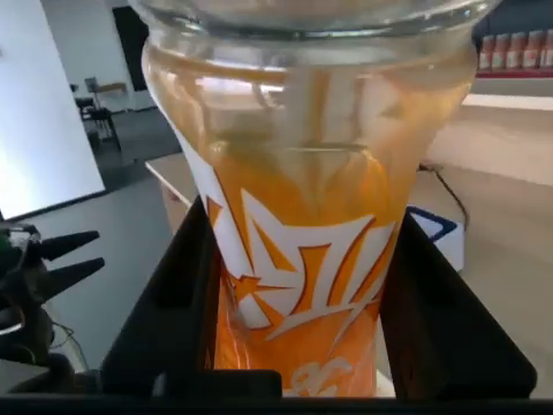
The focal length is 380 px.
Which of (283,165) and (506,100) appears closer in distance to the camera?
(283,165)

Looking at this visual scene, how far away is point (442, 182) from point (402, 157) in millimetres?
708

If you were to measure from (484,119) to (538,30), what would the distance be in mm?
1856

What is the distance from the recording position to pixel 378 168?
0.246ft

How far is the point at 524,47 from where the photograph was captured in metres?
2.011

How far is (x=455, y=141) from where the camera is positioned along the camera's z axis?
0.821 metres

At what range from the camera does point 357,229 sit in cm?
8.1

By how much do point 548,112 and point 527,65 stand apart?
1.752m

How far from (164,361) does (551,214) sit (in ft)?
2.111

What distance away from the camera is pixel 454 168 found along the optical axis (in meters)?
0.766

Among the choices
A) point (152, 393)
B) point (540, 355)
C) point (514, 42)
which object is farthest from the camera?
point (514, 42)

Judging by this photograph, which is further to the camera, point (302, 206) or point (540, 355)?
point (540, 355)

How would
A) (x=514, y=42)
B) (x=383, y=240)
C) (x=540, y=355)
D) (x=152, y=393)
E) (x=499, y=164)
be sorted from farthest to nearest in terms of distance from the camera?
(x=514, y=42) → (x=499, y=164) → (x=540, y=355) → (x=383, y=240) → (x=152, y=393)

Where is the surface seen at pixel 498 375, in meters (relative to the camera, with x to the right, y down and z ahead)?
(0.038, 0.029, 0.066)

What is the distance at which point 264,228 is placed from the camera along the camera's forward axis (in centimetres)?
8.0

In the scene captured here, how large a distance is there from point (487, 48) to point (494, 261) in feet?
6.970

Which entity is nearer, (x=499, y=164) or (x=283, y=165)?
(x=283, y=165)

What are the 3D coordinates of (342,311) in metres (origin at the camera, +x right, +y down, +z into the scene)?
(0.016, 0.026, 0.094)

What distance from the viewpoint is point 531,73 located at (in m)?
2.010

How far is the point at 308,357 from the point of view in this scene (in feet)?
0.336

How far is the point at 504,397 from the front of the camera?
66 mm

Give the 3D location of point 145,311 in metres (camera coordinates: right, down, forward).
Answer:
(-0.027, 0.021, 0.077)
